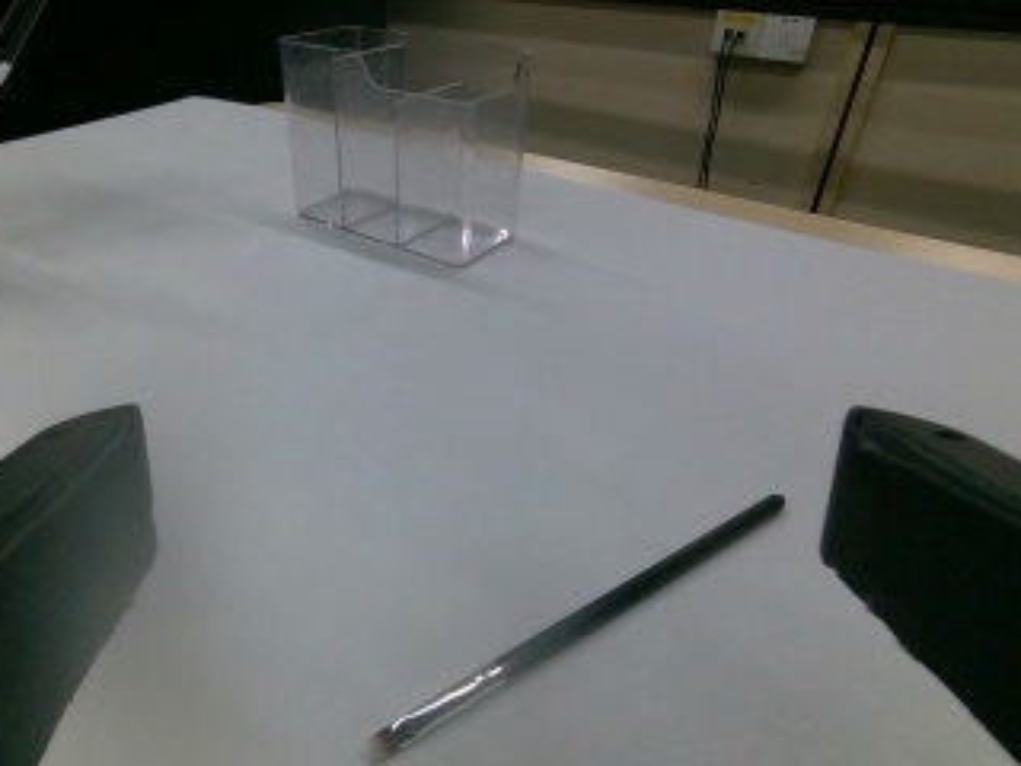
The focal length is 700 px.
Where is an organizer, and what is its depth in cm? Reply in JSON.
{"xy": [403, 103], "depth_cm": 33.7}
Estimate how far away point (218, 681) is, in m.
0.174
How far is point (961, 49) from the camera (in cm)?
113.8
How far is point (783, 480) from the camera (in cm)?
23.5
